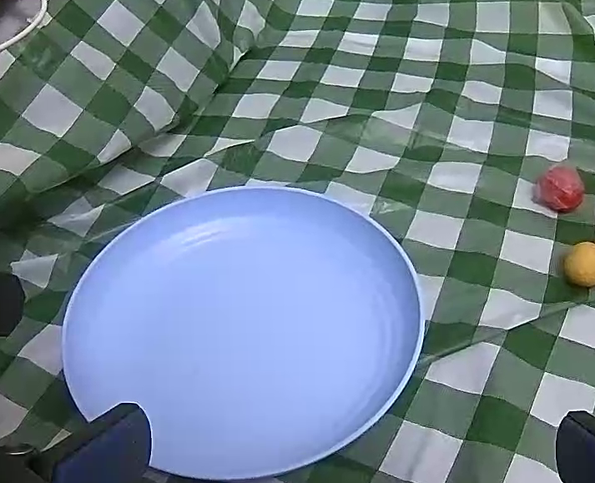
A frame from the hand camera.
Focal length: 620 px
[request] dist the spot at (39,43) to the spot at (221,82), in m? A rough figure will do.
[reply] The distance is about 0.17 m.
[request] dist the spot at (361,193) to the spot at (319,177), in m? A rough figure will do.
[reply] The distance is about 0.04 m.
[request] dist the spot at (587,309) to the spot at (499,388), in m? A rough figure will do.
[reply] The distance is about 0.08 m.
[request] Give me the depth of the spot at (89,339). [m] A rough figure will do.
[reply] Roughly 0.34 m from the viewpoint.
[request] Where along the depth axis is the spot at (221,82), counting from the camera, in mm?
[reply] It's roughly 522 mm from the lens.
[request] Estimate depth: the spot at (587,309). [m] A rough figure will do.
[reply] I'd say 0.34 m.
